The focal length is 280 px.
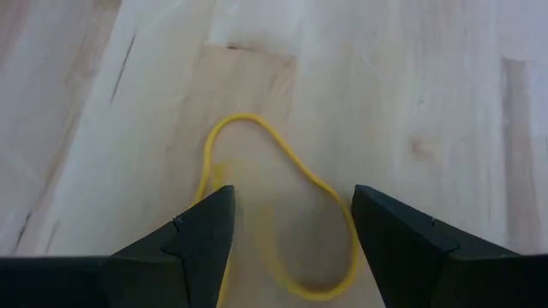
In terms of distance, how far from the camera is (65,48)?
0.116m

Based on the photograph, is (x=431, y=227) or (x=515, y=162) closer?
(x=431, y=227)

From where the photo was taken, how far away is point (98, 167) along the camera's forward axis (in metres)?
0.106

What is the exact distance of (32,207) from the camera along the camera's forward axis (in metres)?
0.103

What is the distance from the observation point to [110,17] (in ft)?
0.387

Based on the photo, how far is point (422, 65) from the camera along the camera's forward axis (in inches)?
4.38

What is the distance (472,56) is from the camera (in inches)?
4.38

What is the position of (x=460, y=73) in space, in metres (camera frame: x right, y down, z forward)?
(0.074, -0.032, 0.110)

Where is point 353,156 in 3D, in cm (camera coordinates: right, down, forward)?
(3.0, 0.1, 10.6)

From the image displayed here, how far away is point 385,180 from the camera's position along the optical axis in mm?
104

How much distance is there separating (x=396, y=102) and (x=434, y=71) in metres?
0.021

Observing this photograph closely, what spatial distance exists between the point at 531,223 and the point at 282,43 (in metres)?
0.113

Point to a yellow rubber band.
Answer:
(268, 128)

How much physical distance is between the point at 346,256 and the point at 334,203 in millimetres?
19

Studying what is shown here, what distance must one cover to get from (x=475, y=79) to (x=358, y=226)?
0.244 ft

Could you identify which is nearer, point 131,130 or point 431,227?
point 431,227

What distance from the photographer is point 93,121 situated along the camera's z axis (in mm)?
110
